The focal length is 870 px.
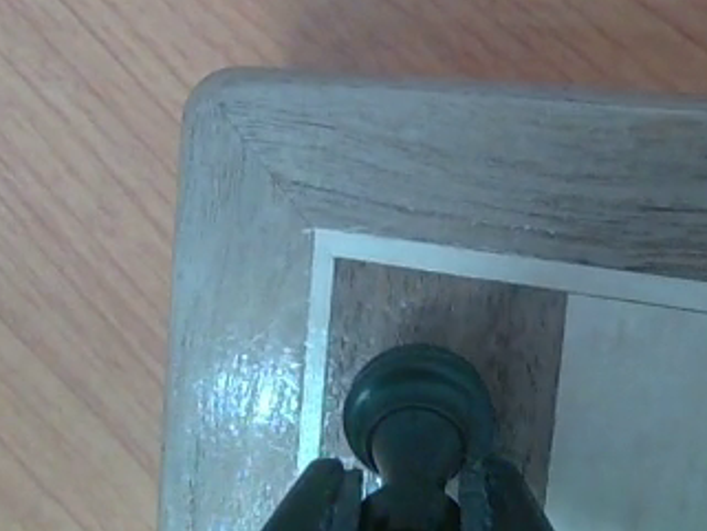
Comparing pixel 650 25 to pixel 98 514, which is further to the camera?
pixel 98 514

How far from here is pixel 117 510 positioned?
0.532ft

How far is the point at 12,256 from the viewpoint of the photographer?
165 mm

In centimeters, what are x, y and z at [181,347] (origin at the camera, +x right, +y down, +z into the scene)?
(-2.4, 1.1, 12.3)

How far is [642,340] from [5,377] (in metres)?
0.124

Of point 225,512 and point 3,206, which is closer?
point 225,512

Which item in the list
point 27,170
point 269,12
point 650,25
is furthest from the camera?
point 27,170

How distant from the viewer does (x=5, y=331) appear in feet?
0.552

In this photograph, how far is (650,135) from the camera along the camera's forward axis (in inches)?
3.65

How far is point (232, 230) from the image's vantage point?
117 mm

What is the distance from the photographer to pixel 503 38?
4.82 inches

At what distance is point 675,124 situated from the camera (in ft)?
0.300

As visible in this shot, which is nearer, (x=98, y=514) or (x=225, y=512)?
(x=225, y=512)

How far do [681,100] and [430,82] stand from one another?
1.19 inches

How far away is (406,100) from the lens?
0.341ft

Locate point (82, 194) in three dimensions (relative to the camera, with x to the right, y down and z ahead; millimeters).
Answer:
(-48, -13, 157)

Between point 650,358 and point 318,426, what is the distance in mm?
44

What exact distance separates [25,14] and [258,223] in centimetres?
7.6

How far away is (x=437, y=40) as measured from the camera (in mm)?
127

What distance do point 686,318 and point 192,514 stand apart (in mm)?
73

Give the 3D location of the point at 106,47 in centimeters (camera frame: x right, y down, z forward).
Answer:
(-4.3, -3.8, 15.1)

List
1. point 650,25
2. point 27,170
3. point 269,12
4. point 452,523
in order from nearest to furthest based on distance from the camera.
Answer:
point 452,523 → point 650,25 → point 269,12 → point 27,170

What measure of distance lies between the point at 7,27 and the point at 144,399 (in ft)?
0.238
